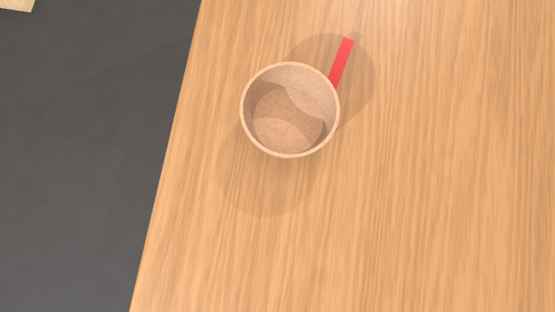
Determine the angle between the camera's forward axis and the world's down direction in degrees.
10 deg

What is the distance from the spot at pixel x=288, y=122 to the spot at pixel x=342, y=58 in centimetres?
12 cm

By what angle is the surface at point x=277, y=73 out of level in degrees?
83 deg

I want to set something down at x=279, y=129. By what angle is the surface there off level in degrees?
0 deg

